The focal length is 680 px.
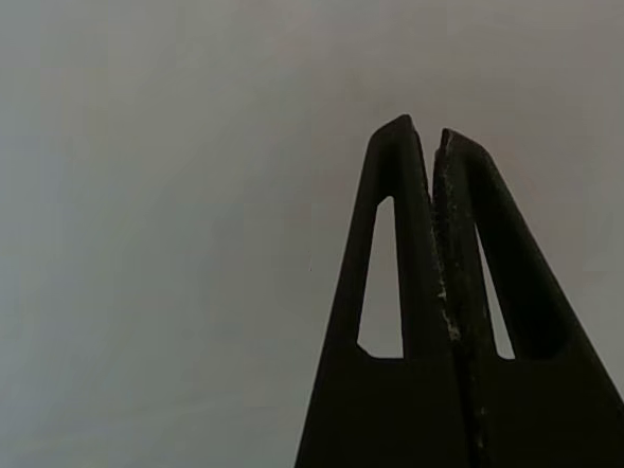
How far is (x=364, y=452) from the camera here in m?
0.07

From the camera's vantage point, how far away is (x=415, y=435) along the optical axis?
7.3 cm

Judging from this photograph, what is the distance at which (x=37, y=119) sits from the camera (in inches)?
8.85

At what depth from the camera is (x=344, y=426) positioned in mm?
76
